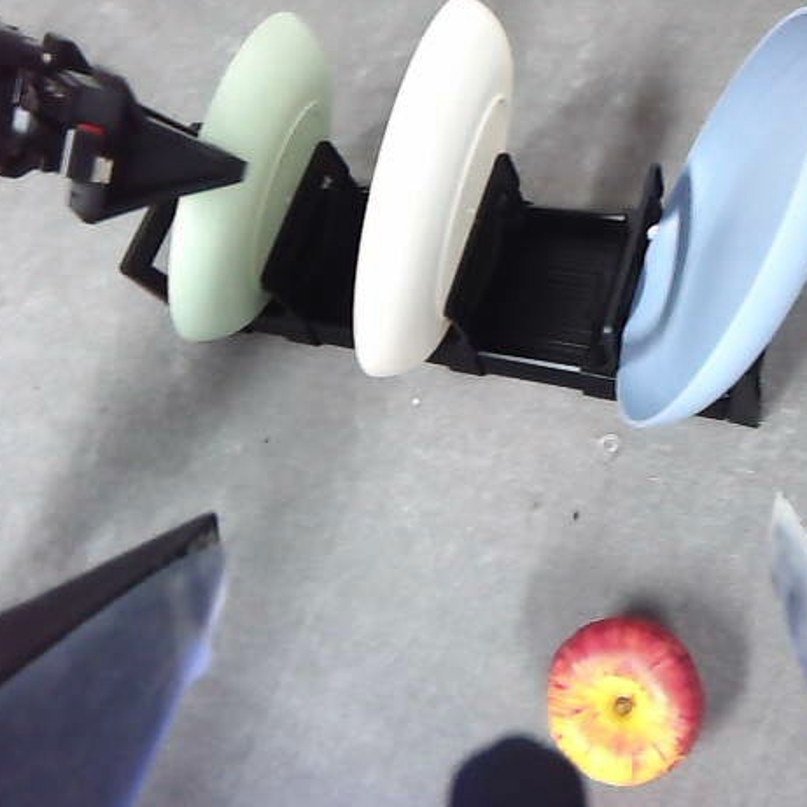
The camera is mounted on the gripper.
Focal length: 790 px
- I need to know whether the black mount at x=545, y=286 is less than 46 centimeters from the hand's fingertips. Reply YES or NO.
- YES
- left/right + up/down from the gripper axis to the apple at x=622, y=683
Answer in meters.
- 0.051 meters right; 0.172 meters down
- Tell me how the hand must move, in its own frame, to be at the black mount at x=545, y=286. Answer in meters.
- 0.026 meters right; 0.048 meters down; 0.365 meters forward
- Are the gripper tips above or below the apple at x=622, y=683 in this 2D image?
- above
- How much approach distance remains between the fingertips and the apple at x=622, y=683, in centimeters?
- 15.6 centimeters
